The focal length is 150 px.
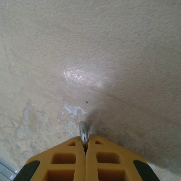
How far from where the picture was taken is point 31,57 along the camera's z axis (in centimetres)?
9.9

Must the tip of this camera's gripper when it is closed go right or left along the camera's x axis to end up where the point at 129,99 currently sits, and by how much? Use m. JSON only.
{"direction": "right", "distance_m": 0.023}

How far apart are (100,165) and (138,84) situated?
4.1 centimetres

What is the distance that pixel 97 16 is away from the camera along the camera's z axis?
0.228 feet

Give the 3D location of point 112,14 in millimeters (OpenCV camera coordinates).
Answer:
(10, -34, 66)

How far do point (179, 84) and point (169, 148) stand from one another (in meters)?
0.037

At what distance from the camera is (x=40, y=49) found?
93 millimetres

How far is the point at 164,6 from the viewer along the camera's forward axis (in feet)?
0.188

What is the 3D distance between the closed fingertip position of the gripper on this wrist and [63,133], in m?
0.028

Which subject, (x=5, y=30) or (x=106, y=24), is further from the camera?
(x=5, y=30)

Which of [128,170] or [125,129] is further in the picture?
[125,129]

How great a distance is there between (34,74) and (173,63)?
0.281 feet

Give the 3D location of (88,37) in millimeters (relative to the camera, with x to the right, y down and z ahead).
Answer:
(-1, -27, 75)

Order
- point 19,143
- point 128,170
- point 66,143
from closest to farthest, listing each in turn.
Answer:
point 128,170
point 66,143
point 19,143

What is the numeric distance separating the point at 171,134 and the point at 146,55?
0.042 metres

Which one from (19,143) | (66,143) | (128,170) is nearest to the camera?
(128,170)

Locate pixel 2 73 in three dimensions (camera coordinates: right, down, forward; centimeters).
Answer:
(-7.4, -1.5, 12.1)

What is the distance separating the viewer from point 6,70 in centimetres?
11.7

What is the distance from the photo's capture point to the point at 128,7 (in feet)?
0.205

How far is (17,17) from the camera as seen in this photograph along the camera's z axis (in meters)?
0.091

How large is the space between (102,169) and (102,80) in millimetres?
43

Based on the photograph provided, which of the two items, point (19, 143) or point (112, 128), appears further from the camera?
point (19, 143)

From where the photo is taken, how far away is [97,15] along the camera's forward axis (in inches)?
2.73

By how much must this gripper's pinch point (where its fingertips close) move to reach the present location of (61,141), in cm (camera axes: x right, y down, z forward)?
(-2.1, 0.9, 2.7)

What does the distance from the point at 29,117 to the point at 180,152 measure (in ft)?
0.370

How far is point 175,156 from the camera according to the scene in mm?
80

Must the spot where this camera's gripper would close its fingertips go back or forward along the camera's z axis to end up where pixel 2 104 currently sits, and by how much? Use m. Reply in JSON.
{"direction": "forward", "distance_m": 0.047}
